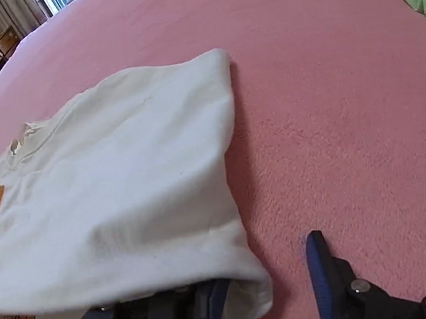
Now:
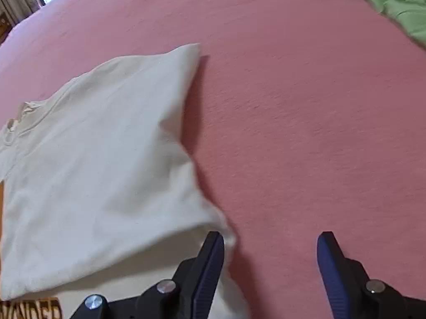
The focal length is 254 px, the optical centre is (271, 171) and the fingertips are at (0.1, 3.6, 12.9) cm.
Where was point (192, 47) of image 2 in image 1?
[220, 52]
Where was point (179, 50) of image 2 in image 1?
[205, 57]
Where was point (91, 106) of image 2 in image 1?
[100, 125]
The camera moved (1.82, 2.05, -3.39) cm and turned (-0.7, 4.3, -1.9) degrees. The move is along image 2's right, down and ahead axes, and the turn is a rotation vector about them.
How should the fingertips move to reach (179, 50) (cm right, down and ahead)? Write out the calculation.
Match in image 1: (205, 57)
Lens distortion: too large to triangulate
Depth by eye: about 22.2 cm
Right of the camera: about -9.2 cm
Down from the camera: about -12.2 cm
From the fingertips = (right, down, depth) - fingertips = (-9.2, -12.2, 22.2) - (0.1, 3.6, 12.9) = (-9.3, -15.8, 9.3) cm
Is that point where the fingertips would close? no
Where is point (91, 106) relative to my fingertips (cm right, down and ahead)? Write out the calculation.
Match in image 1: (100, 125)
Lens distortion: too large to triangulate
Depth by eye: about 20.9 cm
Right of the camera: about -18.7 cm
Down from the camera: about -6.8 cm
From the fingertips = (right, down, depth) - fingertips = (-18.7, -6.8, 20.9) - (0.1, 3.6, 12.9) = (-18.8, -10.4, 8.0) cm
Is that point where the fingertips would close? no
